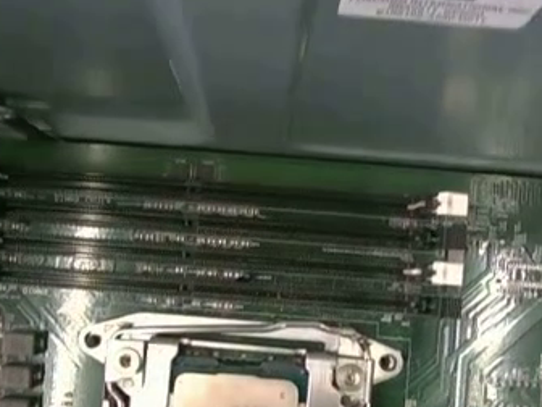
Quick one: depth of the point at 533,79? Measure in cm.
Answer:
Approximately 13.2 cm.
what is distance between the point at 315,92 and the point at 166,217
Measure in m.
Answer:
Roughly 0.074 m.
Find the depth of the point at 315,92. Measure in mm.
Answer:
Its depth is about 150 mm.
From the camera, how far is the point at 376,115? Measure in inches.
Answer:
Maybe 6.5 in.
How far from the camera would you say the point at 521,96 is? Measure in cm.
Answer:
Close to 14.1 cm.
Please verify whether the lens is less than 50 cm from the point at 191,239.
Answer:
yep
